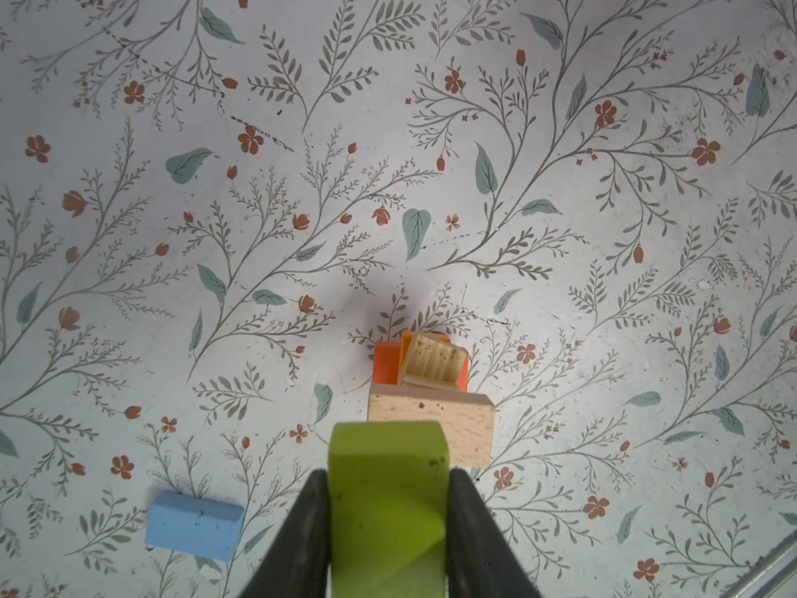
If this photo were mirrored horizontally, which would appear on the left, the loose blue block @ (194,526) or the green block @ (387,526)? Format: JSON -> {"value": "the green block"}
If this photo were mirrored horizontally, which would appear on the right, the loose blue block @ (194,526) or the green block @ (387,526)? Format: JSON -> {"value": "the loose blue block"}
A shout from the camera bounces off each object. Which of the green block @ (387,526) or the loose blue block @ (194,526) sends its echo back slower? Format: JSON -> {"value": "the loose blue block"}
